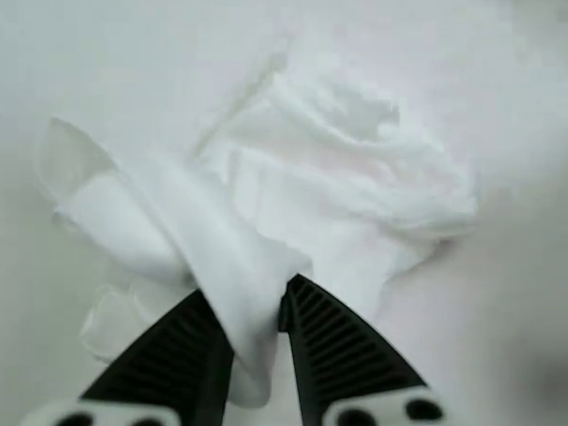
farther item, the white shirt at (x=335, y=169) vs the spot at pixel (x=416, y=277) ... The spot at pixel (x=416, y=277).
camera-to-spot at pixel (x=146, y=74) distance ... 19.9 cm.
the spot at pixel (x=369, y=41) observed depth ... 18.7 cm.
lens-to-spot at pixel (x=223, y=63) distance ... 19.5 cm.
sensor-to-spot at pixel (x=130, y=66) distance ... 19.9 cm.
